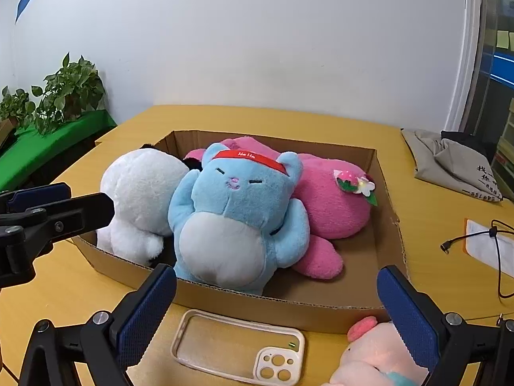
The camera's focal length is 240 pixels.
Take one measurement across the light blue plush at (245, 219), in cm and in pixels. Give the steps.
True size: about 18.0 cm
Edges: (168, 210), (309, 227)
Size in pixels = sqrt((309 - 168)^2 + (227 - 210)^2) = 142 px
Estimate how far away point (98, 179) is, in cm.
48.3
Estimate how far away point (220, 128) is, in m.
0.733
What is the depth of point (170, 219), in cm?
29.2
